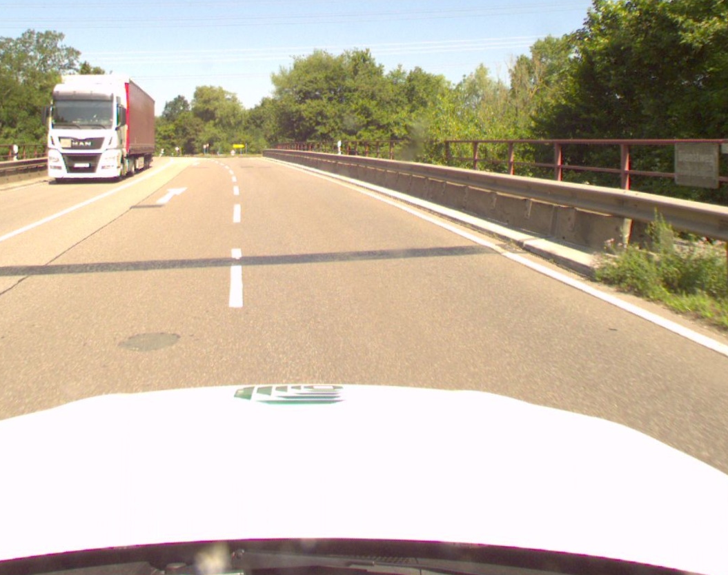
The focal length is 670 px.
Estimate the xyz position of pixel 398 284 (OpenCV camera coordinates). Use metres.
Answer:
(0.31, -0.06, 6.96)

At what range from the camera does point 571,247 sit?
850cm

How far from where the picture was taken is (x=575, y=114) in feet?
48.3

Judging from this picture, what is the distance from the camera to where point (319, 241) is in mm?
9619

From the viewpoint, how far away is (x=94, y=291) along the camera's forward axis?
6.58 meters

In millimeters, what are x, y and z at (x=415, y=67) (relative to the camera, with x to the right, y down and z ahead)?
(5138, -21862, 66137)

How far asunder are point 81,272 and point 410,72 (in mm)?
62754

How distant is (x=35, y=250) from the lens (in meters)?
8.81

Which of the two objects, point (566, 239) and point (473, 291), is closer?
point (473, 291)

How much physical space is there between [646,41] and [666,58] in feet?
1.87

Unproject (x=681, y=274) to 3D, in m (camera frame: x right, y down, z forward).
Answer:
(2.89, -0.19, 6.76)

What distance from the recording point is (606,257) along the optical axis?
730 cm

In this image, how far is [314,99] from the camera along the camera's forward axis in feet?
201

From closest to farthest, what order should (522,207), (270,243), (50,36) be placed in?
(270,243), (522,207), (50,36)

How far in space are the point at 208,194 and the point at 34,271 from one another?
10.1 meters

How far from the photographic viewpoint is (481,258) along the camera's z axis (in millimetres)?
8414

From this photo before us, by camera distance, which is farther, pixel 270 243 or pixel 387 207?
pixel 387 207

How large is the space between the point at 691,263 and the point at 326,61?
58966 millimetres

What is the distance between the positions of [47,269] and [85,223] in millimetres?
4293

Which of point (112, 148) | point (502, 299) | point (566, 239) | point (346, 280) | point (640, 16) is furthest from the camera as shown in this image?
point (112, 148)

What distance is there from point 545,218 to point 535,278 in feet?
8.28

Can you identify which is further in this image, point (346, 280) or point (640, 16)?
point (640, 16)

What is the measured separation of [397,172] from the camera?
17.8 meters
